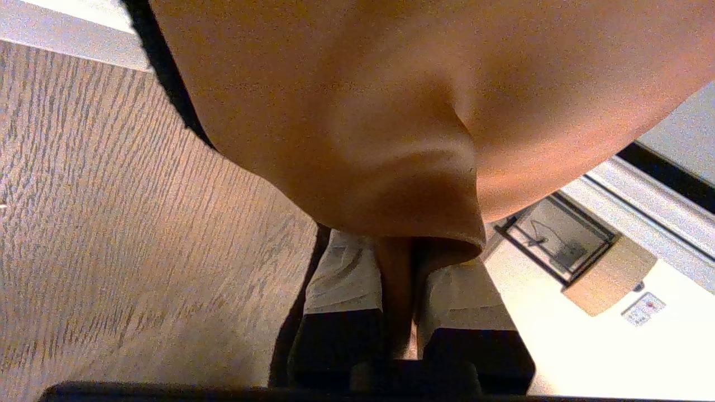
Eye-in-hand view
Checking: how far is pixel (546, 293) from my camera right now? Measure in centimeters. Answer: 242.3 cm
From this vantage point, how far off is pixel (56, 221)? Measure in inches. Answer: 8.5 in
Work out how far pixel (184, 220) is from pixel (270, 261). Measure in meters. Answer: 0.158 m
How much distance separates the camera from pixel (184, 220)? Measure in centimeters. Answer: 29.1 cm
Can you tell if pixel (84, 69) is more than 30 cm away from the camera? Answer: No
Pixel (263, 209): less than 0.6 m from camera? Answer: Yes
